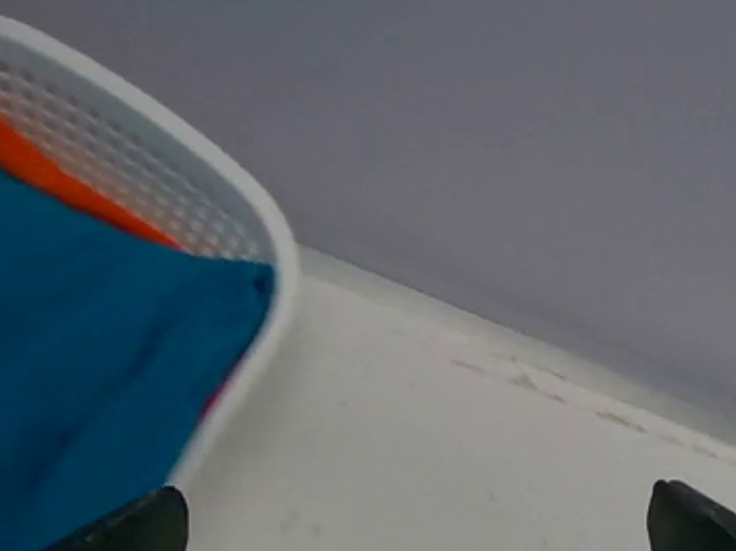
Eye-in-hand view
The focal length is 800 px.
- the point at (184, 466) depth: 341 mm
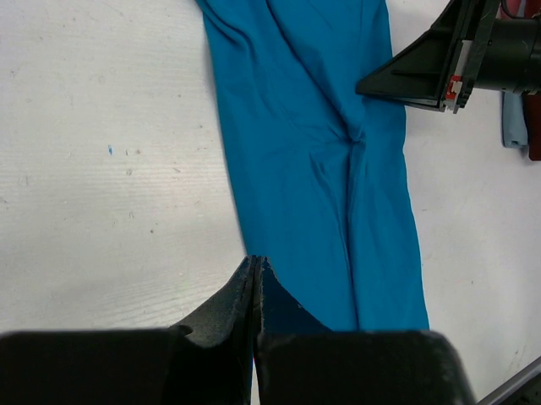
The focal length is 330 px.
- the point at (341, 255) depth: 324 mm
